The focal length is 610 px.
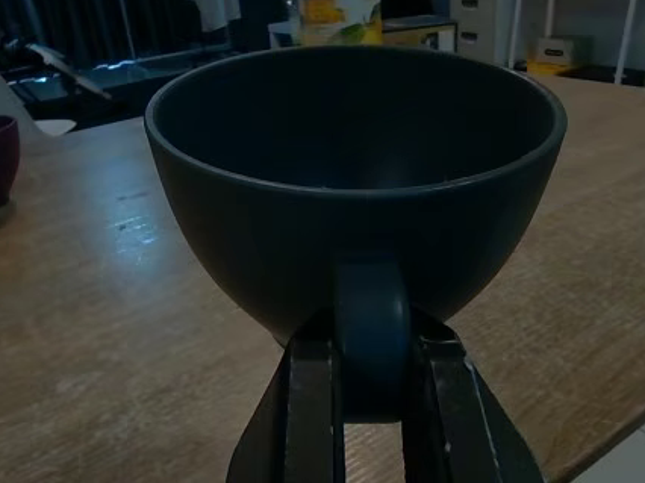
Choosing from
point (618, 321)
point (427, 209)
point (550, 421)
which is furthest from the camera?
point (618, 321)

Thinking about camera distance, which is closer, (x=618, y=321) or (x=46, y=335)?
(x=618, y=321)

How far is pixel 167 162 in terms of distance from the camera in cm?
11.9

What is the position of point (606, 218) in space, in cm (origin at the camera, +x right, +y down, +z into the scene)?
(18.0, -1.4, 37.9)

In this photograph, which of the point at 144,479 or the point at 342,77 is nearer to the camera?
the point at 342,77

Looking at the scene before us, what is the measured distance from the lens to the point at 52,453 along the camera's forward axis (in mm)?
244

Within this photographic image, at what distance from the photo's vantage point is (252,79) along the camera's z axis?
178mm

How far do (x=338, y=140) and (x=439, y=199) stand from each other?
3.67 inches

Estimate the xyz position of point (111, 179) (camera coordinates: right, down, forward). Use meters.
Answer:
(-0.194, -0.057, 0.553)

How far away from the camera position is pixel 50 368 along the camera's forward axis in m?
0.298

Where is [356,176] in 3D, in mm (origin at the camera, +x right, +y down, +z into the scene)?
(11, -21, 194)

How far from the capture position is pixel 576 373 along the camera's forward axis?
0.818ft

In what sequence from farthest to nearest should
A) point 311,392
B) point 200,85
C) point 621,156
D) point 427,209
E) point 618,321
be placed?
point 621,156
point 618,321
point 200,85
point 427,209
point 311,392

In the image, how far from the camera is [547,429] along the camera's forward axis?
0.223m

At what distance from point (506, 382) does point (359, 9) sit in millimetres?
438

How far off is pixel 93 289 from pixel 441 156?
265 millimetres

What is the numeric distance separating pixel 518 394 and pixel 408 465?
171 millimetres

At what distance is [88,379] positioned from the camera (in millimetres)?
288

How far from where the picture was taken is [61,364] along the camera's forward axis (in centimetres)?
30.1

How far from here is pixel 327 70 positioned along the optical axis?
185 mm

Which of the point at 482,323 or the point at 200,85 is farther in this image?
the point at 482,323

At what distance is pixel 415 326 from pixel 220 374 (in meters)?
0.203
